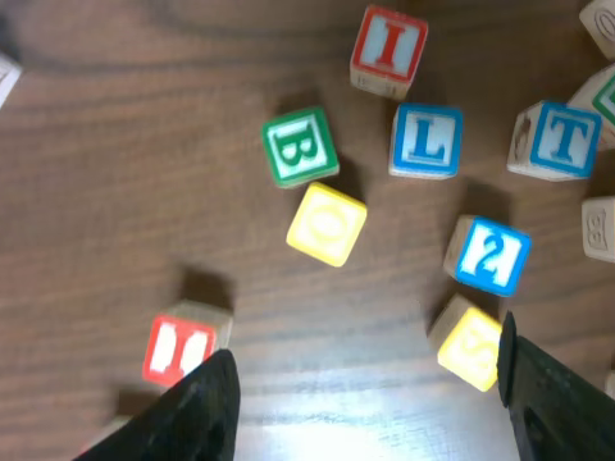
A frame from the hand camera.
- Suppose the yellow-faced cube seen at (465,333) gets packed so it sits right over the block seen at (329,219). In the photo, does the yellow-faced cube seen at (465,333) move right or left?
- Left
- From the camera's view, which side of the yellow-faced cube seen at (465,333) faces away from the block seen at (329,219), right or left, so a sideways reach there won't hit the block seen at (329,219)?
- Right
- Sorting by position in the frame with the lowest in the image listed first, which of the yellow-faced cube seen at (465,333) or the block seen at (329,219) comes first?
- The yellow-faced cube
